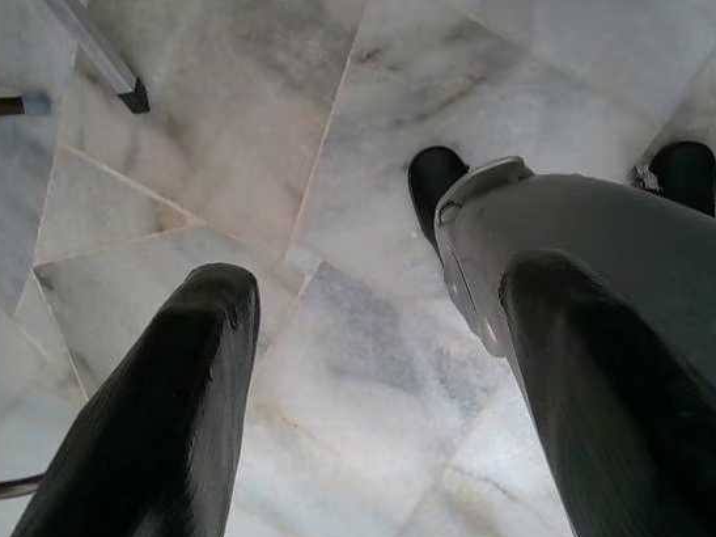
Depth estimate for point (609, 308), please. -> 7.6 cm
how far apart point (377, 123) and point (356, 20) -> 11.3 cm
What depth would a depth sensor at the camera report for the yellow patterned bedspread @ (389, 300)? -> No yellow patterned bedspread in view, so I can't say.
